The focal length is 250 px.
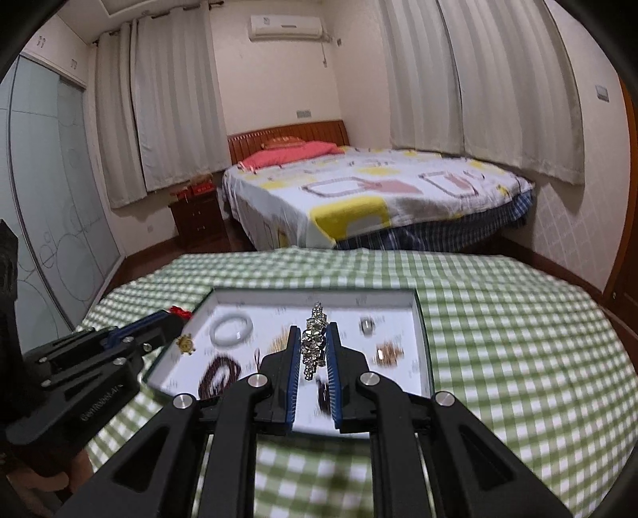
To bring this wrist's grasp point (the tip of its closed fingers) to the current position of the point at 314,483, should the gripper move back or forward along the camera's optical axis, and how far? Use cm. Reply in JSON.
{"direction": "forward", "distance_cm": 2.7}

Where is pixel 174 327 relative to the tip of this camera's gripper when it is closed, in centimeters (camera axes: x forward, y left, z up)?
(1.7, 9.5, -0.1)

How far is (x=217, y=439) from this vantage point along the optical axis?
0.05m

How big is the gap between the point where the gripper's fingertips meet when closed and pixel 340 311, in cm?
22.9

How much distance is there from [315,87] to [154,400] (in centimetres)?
307.5

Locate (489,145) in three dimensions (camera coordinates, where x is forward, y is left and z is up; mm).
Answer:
(1076, -1129, 811)

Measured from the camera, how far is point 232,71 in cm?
181.6

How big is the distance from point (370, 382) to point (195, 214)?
88.88 inches

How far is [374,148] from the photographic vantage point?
2.26 meters

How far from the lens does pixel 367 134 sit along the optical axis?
7.477ft

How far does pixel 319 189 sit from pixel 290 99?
2.22m

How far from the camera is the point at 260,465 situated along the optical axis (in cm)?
17.6

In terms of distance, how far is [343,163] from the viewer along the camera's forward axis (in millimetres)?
1344

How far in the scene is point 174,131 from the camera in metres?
1.79

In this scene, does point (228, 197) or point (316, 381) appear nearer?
point (316, 381)

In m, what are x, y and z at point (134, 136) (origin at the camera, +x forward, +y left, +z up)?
(1.598, 1.674, 1.304)

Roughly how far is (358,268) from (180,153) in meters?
2.29

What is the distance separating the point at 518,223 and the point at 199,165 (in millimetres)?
2690

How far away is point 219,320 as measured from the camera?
365 mm

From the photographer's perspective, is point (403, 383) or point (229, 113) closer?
point (403, 383)

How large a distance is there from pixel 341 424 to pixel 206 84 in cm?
268.3

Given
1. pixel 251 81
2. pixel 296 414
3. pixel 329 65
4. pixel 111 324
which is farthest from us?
pixel 329 65

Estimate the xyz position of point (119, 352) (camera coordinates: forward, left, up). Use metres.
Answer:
(0.089, 0.095, -0.039)

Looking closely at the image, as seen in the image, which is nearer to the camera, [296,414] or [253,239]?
[296,414]

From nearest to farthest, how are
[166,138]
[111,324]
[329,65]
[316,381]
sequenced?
[316,381] → [111,324] → [166,138] → [329,65]

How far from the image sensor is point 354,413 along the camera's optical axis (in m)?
0.06

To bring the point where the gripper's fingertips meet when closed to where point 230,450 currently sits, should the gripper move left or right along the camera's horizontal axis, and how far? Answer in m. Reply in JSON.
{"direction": "left", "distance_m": 0.020}
